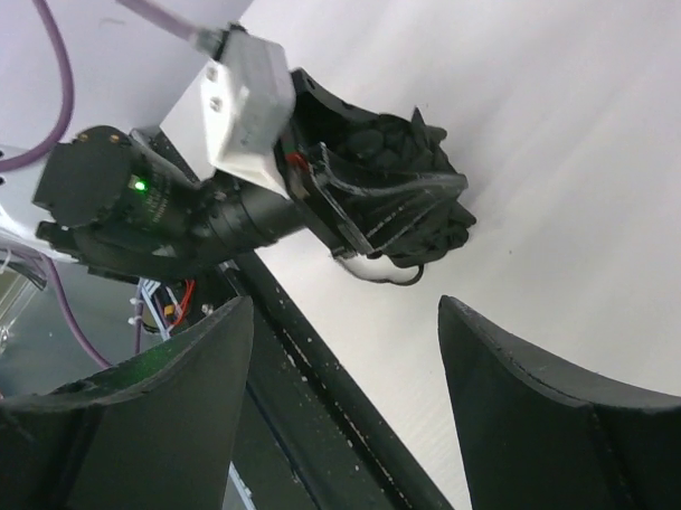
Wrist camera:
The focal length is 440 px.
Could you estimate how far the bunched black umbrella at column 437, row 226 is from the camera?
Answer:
33.5 cm
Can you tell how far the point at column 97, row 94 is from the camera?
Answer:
68.1 cm
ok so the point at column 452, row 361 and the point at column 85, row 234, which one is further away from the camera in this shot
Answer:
the point at column 85, row 234
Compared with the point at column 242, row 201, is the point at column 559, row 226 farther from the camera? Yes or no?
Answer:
yes
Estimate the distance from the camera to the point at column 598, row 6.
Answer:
38.2 cm
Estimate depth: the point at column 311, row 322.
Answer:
45.4 cm
